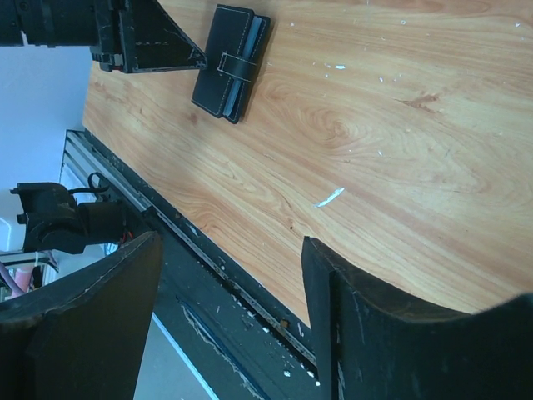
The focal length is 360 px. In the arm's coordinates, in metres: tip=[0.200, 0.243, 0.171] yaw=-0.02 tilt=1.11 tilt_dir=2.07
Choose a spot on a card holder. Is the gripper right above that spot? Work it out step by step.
Card holder: at (236, 39)
Going straight down, the gripper lands at: (391, 224)
Gap right in the picture ≈ -0.135 m
Gap up in the picture ≈ 0.172 m
Picture right, in the arm's axes = (cos(yaw), sin(yaw)) = (cos(-0.02), sin(-0.02)) = (1.000, -0.020)
Picture up, in the arm's axes = (-sin(yaw), cos(yaw)) = (0.020, 1.000)
Move = gap right × picture right + gap up × picture up = -0.135 × (1.000, -0.020) + 0.172 × (0.020, 1.000) = (-0.132, 0.175) m
Goal = tip + move = (0.200, 0.243) + (-0.132, 0.175) = (0.068, 0.418) m
Length of the move = √((-0.132)² + 0.175²) = 0.219 m
Lined up (within 0.02 m)? 0.219 ≥ 0.02, so no
